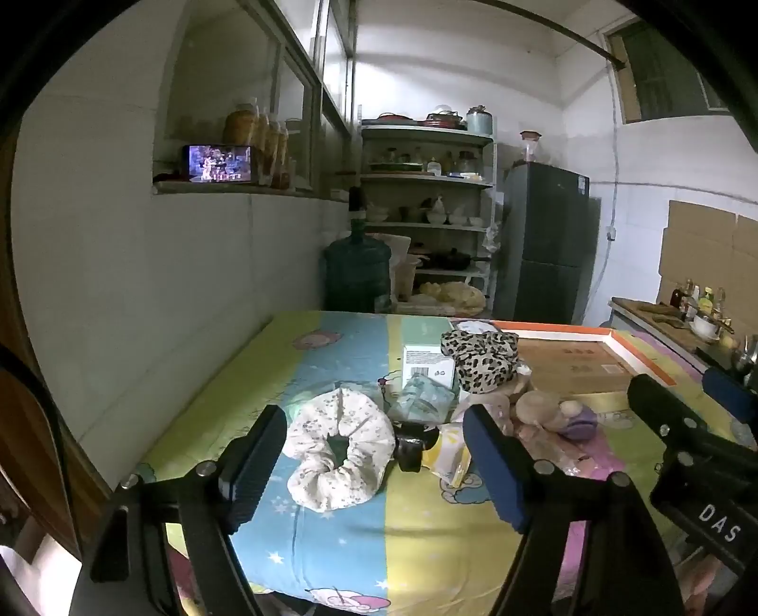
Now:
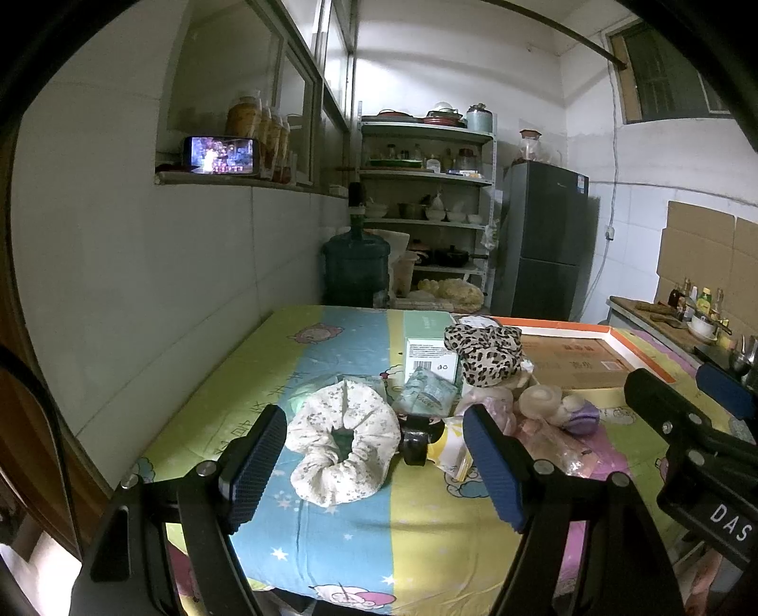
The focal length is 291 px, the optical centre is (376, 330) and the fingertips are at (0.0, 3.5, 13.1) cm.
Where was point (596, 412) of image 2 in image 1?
[594, 417]
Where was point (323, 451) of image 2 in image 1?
[319, 458]
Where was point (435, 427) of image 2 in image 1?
[429, 434]
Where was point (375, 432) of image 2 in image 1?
[371, 439]
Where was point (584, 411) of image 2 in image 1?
[582, 416]
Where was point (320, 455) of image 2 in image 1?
[316, 461]
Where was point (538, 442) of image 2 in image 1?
[533, 449]
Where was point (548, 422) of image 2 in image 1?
[545, 428]
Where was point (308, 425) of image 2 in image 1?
[304, 432]
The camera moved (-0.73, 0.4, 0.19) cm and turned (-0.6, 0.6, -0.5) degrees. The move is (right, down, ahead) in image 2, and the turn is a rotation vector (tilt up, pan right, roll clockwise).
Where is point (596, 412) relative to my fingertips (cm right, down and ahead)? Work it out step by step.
In image 1: (594, 417)
Lens distortion: too large to triangulate
Estimated depth ≈ 22.5 cm
Right of the camera ≈ 22.4 cm
Down from the camera ≈ 8.4 cm
Offset = (right, down, depth) - fingertips = (22.4, 8.4, 22.5) - (0.0, 3.5, 13.1) = (22.4, 4.9, 9.4) cm
If I closed now, would that point be between the fingertips? no
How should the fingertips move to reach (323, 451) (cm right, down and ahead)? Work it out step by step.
In image 1: (319, 458)
Lens distortion: small
Corrected for the turn = (319, 458) rotated by (0.6, -0.6, 0.5) degrees = (315, 454)
Disparity in x = 315 - 323 = -8 px, too small to triangulate
Estimated depth ≈ 21.8 cm
Right of the camera ≈ -4.3 cm
Down from the camera ≈ 9.8 cm
Offset = (right, down, depth) - fingertips = (-4.3, 9.8, 21.8) - (0.0, 3.5, 13.1) = (-4.3, 6.3, 8.7) cm
If I closed now, would that point be between the fingertips? no
